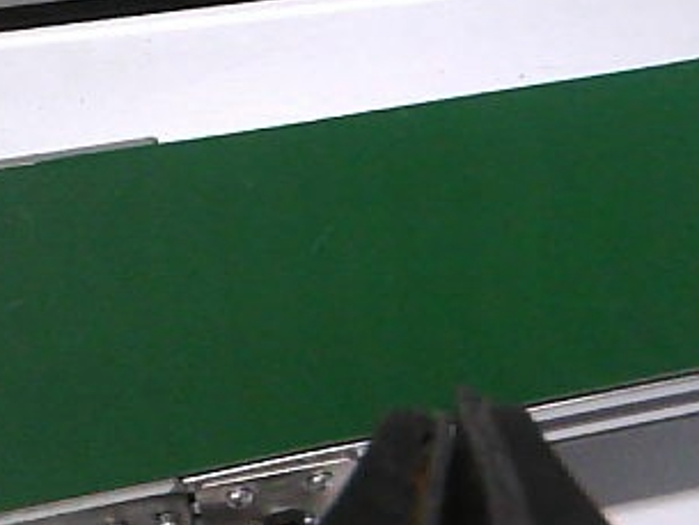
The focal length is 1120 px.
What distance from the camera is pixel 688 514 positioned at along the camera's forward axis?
39.2 centimetres

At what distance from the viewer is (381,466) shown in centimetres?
10.4

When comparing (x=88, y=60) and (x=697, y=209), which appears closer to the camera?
(x=697, y=209)

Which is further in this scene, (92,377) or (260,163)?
(260,163)

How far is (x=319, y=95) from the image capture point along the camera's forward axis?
55.8 cm

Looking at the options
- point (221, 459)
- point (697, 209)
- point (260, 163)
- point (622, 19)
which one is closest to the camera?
point (221, 459)

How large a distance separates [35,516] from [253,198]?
13.8cm

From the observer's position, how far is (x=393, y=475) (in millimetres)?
102

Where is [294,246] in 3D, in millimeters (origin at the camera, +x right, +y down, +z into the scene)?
(-19, -6, 400)

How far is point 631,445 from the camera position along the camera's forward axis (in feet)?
1.207

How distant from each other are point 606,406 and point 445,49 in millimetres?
276

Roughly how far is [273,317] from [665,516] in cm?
15.5

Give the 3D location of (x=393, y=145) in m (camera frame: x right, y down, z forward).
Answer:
(0.017, -0.045, 0.430)

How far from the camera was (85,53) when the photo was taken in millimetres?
593

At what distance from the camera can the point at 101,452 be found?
349 millimetres

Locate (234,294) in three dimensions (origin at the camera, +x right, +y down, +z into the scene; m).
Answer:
(-0.039, 0.011, 0.387)

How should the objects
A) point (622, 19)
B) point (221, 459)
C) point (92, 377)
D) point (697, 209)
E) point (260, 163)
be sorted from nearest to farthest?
point (221, 459) < point (92, 377) < point (697, 209) < point (260, 163) < point (622, 19)

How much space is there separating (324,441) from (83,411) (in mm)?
76

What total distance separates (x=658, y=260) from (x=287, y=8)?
0.986 feet

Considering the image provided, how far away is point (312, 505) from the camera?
0.354 meters

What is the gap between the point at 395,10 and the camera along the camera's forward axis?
60.0 cm

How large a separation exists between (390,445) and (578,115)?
1.124 feet

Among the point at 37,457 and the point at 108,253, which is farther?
the point at 108,253
